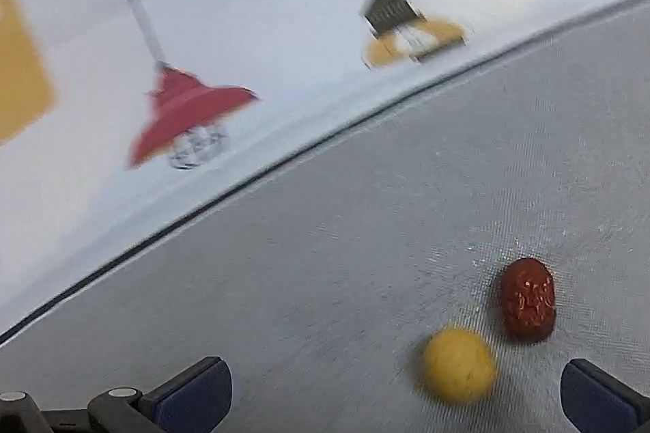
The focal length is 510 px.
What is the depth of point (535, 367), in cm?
18.3
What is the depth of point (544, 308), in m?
0.182
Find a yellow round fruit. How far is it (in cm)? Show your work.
Position in the image: (457, 361)
Opposite edges: (460, 328), (460, 403)
Size in pixels = 403 - 328 = 75 px
True size ≈ 2.7 cm
Distance = focal length * true size / size in pixels = 510 * 2.7 / 75 = 18.4 cm
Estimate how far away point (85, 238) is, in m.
0.237
